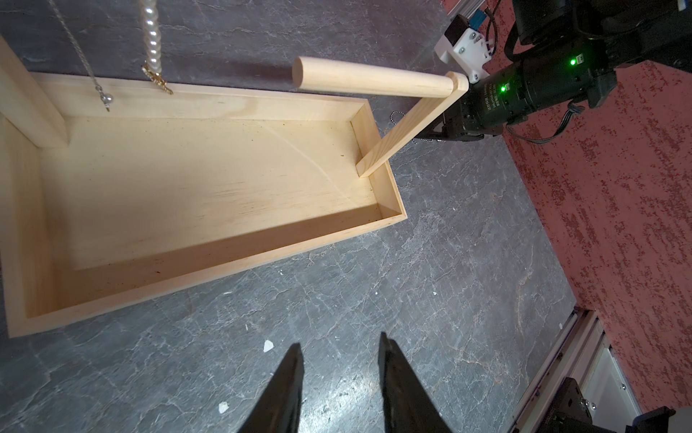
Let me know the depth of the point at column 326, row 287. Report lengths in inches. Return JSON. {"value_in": 10.0}
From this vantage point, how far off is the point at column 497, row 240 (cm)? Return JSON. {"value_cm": 43.2}
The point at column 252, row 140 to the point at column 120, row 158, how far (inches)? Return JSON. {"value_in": 4.2}
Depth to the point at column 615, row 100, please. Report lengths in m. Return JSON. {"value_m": 0.451}
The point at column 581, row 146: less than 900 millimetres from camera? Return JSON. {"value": true}
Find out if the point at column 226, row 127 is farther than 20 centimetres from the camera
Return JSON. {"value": true}
